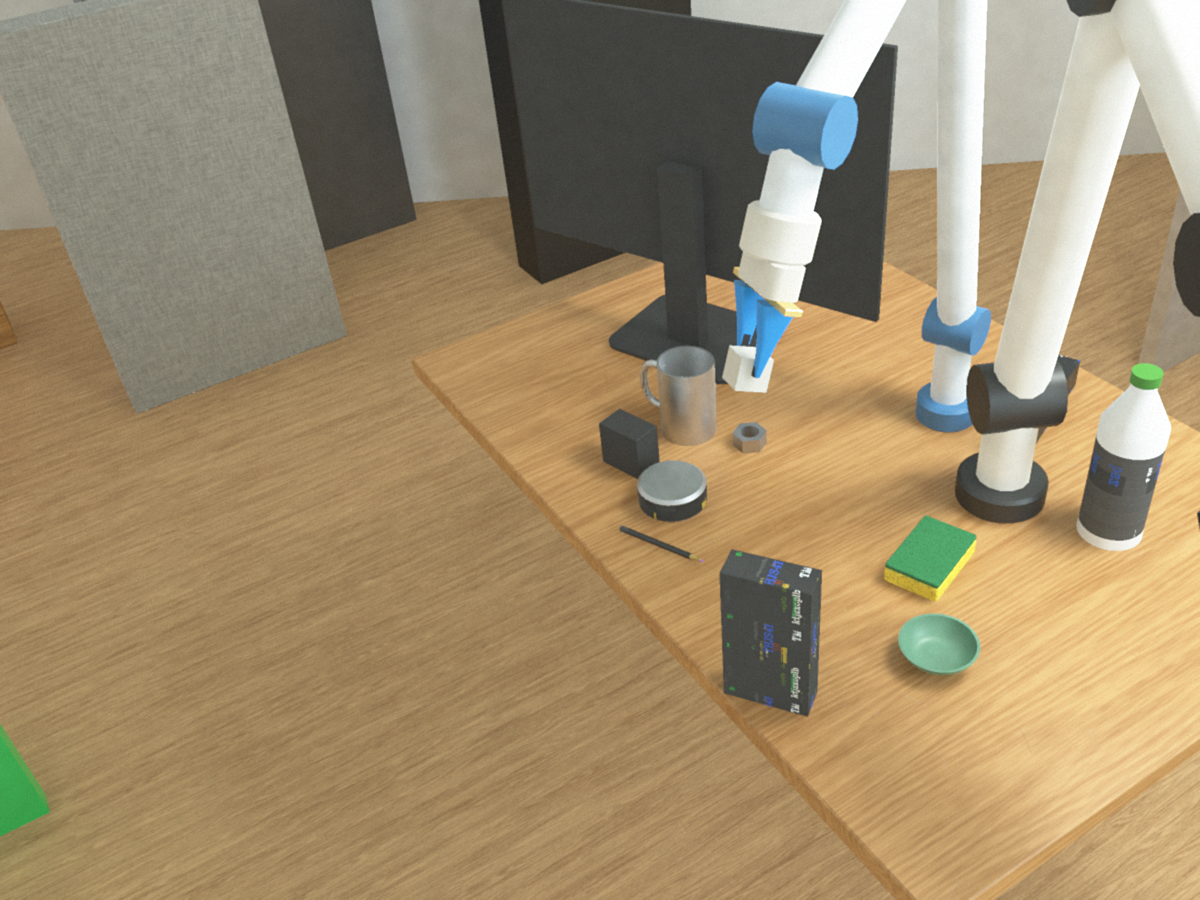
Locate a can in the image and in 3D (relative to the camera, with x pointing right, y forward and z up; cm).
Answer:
(672,491), at (8.8, 139.1, -5.0)

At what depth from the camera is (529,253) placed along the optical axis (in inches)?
143.94

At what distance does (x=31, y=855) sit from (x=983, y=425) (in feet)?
6.243

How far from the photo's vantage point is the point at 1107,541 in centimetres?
129.1

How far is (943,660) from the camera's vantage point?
3.901 feet

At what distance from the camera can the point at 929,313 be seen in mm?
1418

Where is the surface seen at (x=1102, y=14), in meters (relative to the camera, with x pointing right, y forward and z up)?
(0.408, 0.935, 0.353)

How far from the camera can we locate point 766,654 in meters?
1.121

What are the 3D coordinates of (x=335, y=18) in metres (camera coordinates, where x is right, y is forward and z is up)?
(-0.831, 3.618, 1.355)

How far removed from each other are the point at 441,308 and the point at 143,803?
1.828 meters

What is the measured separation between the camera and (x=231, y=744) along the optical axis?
2.325 m

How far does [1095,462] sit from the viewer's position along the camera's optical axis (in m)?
1.256

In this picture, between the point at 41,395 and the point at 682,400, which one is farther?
the point at 41,395

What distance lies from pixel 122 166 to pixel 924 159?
8.636ft

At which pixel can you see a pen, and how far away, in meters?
(659, 543), 1.362 meters

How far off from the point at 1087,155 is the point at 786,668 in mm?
546

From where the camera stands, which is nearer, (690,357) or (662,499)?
(662,499)

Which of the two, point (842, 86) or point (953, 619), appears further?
point (953, 619)

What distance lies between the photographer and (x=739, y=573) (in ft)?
3.528
